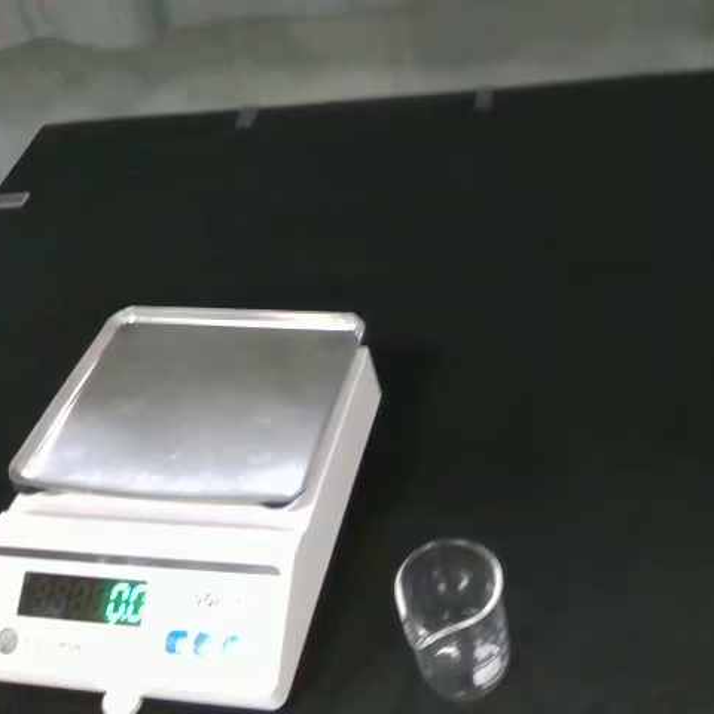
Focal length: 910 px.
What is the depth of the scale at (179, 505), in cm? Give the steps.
Real size: about 19.4 cm
Opposite edges: (18, 451), (333, 548)
Size in pixels = sqrt((333 - 18)^2 + (548 - 451)^2) = 330 px
Distance from the camera = focal length * real size / size in pixels = 910 * 19.4 / 330 = 53.5 cm
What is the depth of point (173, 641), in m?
0.490
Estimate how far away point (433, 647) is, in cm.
44.4
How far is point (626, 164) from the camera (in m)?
0.844
